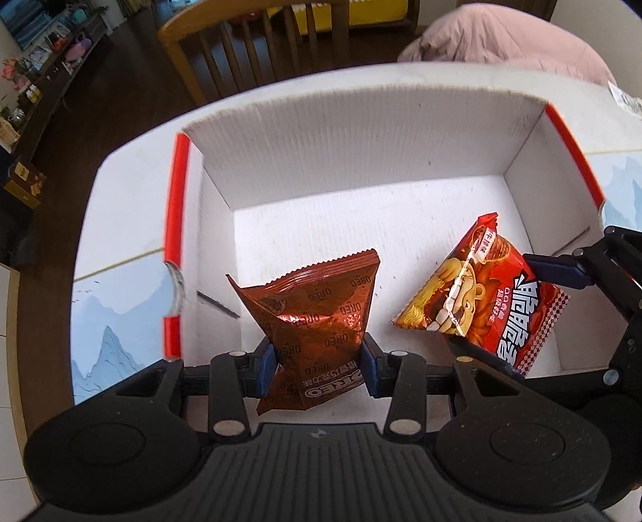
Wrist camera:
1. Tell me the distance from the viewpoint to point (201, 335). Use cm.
around 15.7 centimeters
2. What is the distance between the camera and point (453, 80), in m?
around 0.311 meters
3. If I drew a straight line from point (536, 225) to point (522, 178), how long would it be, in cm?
around 4.6 centimeters
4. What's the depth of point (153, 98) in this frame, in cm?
around 150.2 centimeters
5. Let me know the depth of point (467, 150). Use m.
around 0.222 meters
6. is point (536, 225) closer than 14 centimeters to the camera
no
